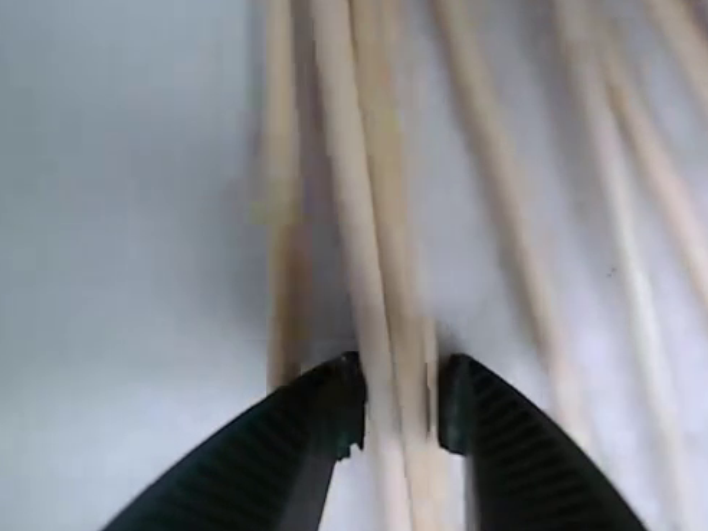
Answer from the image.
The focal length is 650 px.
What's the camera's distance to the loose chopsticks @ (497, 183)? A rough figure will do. Maybe 0.14 m.
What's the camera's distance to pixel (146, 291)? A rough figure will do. Maybe 0.14 m.
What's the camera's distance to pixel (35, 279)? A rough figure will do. Maybe 0.14 m.
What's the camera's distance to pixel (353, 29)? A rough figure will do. Maybe 0.13 m.
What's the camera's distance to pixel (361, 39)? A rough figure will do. Maybe 0.13 m.
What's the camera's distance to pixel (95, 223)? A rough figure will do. Maybe 0.14 m.
